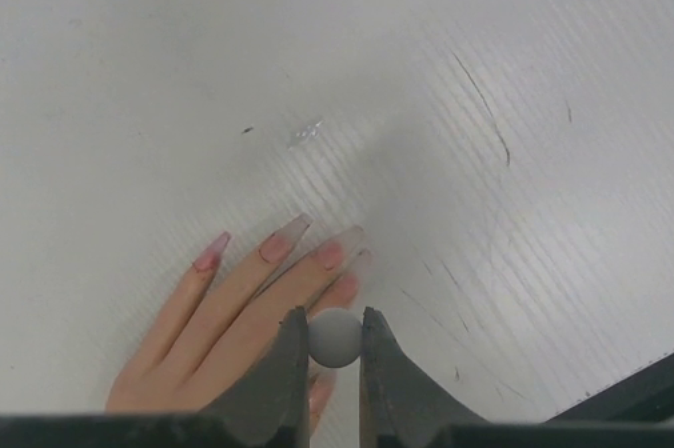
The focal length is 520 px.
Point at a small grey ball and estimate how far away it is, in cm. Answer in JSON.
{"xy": [334, 331], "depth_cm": 13.5}
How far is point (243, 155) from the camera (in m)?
0.22
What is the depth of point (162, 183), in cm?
22.7
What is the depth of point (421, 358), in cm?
23.3
